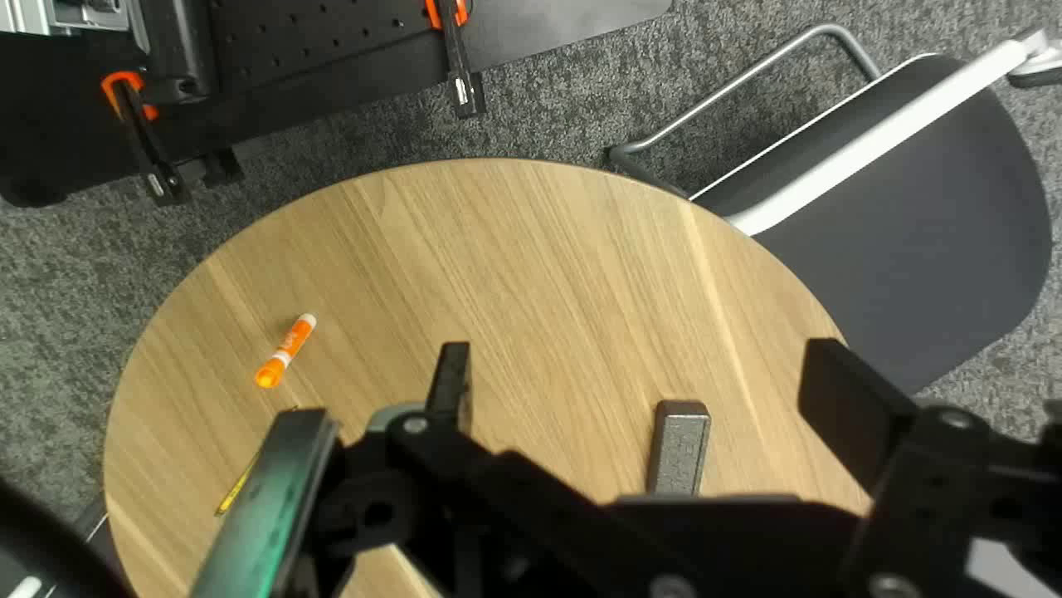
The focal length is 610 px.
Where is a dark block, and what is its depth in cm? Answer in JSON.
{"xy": [679, 453], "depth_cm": 66.3}
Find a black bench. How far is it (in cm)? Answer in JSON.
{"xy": [323, 34], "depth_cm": 53.4}
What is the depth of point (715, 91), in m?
1.253
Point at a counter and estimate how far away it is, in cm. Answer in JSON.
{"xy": [532, 291], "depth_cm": 61.6}
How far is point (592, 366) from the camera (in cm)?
64.8
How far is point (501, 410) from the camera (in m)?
0.663
